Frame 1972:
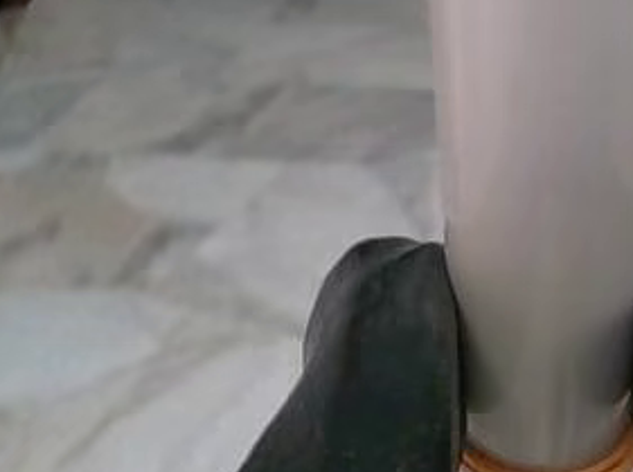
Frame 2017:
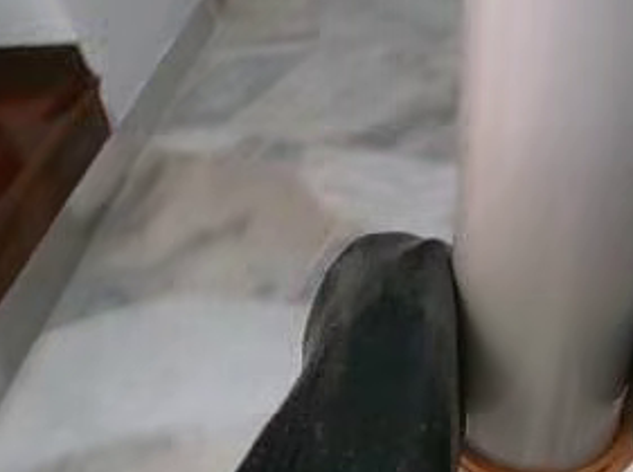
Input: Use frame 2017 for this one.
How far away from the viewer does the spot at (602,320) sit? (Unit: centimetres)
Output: 8.3
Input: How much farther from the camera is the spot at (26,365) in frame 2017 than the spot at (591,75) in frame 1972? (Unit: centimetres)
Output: 121.2
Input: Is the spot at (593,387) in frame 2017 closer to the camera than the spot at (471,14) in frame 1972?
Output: No.
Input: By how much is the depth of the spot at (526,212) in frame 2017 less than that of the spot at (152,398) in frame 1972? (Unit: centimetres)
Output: 114.5
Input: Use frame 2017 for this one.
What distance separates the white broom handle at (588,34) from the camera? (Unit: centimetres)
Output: 6.4
